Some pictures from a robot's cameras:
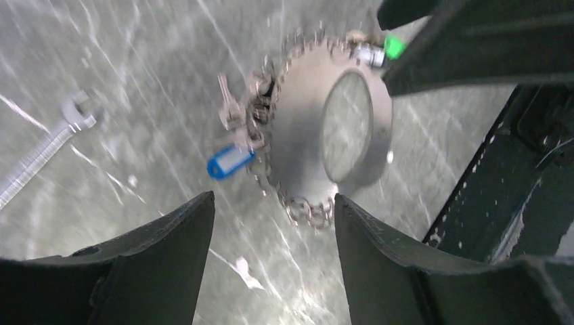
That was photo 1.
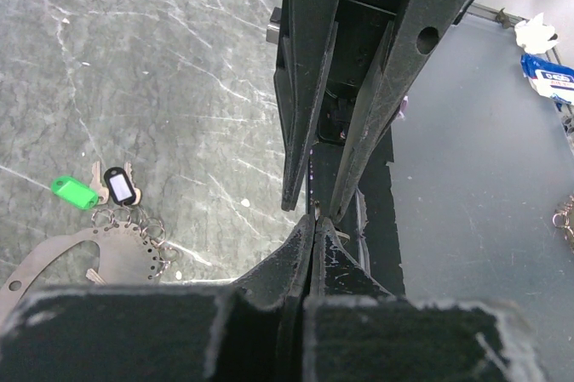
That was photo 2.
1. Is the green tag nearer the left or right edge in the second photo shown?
left
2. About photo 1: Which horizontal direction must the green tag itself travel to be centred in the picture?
left
